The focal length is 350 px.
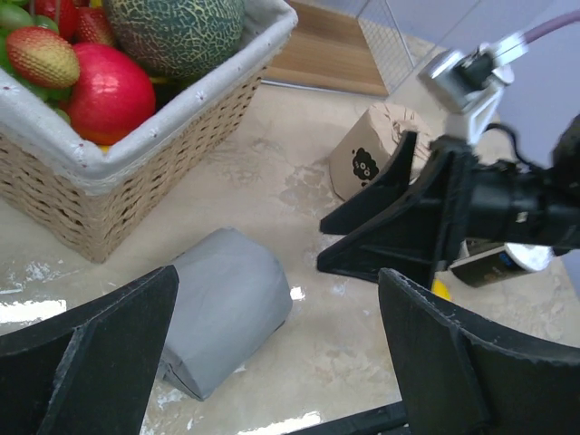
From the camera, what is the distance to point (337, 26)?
655 millimetres

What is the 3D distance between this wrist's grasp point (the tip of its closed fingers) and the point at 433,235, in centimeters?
13.0

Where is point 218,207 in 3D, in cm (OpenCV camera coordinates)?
(-9.1, -1.6, 41.7)

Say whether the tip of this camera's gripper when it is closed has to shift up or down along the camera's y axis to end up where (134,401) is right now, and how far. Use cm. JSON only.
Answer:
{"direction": "down", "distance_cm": 3.2}

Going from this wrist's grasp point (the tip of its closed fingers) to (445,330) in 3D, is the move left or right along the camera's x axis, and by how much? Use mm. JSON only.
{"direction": "right", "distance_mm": 45}

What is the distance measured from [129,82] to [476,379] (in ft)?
0.969

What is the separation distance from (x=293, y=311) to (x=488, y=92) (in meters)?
0.289

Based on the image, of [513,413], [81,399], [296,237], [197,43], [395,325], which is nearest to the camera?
[513,413]

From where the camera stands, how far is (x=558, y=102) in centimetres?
77.8

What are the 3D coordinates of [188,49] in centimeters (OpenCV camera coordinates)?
(-8.5, -13.7, 28.0)

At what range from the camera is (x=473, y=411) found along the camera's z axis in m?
0.073

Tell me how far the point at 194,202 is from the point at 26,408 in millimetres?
351

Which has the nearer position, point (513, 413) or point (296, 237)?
point (513, 413)

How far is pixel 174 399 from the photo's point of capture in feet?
1.053

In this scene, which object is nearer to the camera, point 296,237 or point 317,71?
point 296,237

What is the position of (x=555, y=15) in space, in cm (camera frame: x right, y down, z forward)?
(59.0, -46.5, 79.7)

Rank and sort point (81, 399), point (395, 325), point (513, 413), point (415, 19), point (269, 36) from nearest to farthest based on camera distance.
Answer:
point (513, 413) → point (81, 399) → point (395, 325) → point (269, 36) → point (415, 19)

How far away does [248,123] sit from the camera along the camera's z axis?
0.485 metres

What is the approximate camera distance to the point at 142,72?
0.291 m

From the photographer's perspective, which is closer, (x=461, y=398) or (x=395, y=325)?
(x=461, y=398)

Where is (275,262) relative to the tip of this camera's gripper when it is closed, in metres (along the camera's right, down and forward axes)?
(-0.009, 0.012, 0.159)

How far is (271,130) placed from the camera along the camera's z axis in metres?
0.499

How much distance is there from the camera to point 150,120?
217 mm

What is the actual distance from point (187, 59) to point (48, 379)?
276mm

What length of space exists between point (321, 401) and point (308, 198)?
0.812 ft

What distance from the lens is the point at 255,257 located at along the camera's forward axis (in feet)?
0.989

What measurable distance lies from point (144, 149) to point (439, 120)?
0.643m
